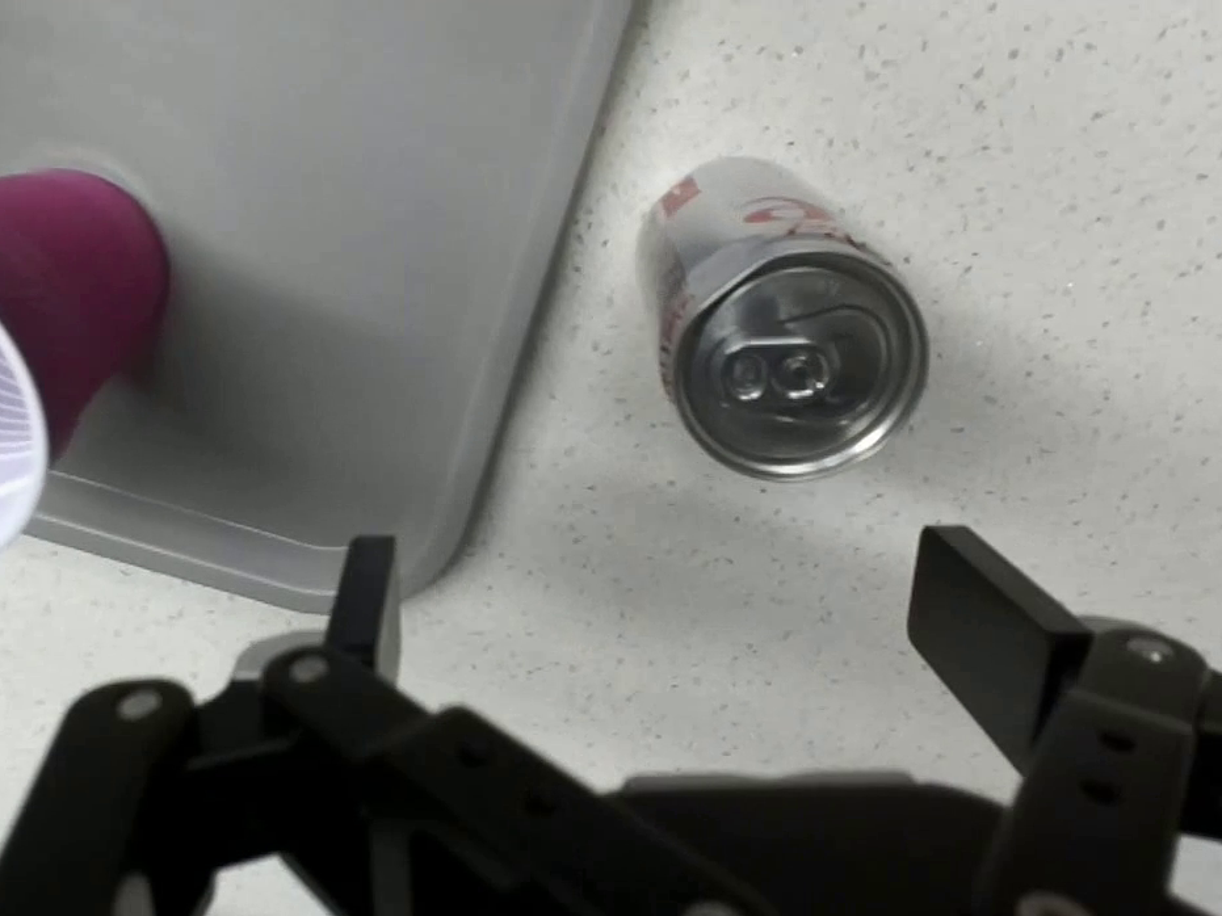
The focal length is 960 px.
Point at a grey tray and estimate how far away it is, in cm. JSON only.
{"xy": [341, 135], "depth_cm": 29.4}
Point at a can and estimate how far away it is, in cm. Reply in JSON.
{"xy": [785, 306], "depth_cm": 19.5}
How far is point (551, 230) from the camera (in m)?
0.285
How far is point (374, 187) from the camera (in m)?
0.300
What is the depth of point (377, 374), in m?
0.330
